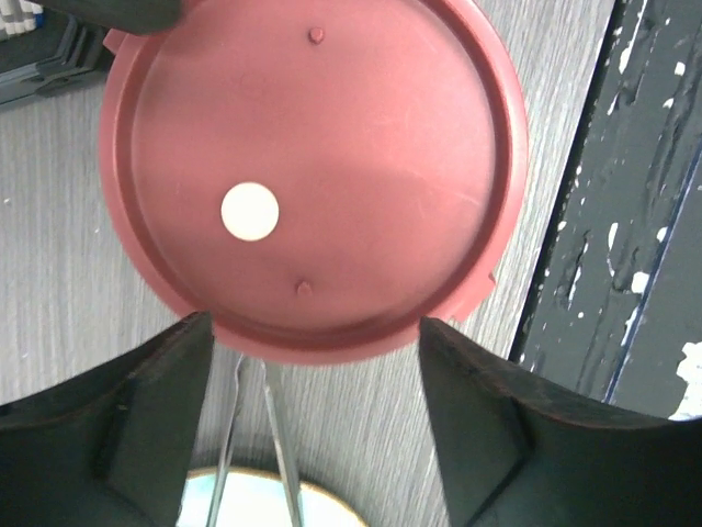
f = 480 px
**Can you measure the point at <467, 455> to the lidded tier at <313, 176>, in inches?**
4

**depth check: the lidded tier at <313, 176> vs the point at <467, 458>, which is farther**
lidded tier at <313, 176>

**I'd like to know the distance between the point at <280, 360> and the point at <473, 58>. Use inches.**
5

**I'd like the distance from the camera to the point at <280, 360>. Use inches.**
7

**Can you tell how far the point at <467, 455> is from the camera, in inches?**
4

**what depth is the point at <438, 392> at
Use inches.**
5

